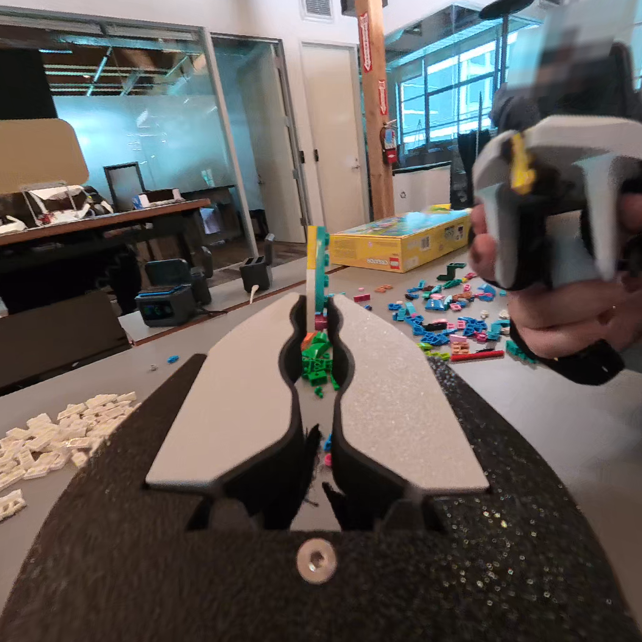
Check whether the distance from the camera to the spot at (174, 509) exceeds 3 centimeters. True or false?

true

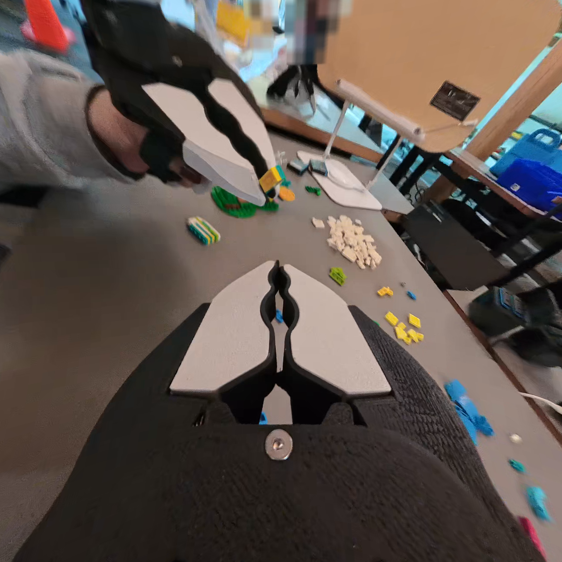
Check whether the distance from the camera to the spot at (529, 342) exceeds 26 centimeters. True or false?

true

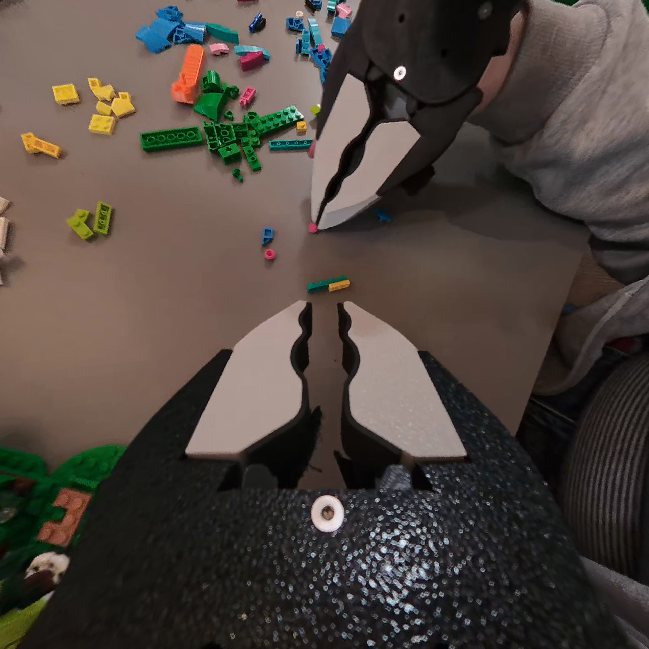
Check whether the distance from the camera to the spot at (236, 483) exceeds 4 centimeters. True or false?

true

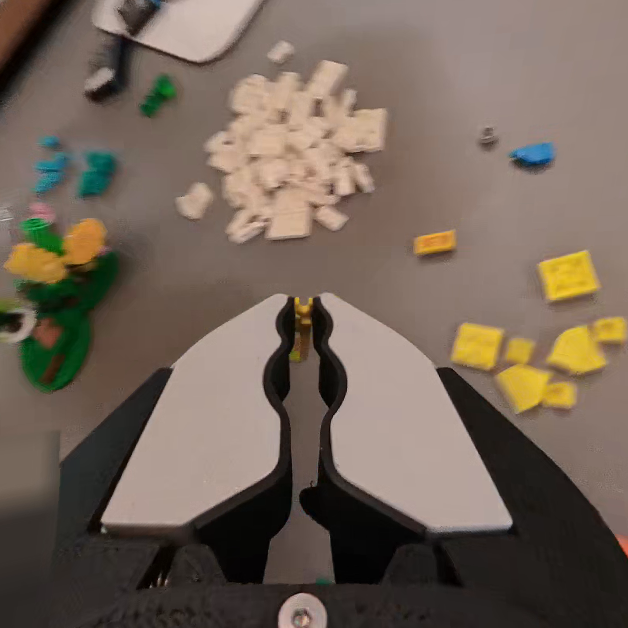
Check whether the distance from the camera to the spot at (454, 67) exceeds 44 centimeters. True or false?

false

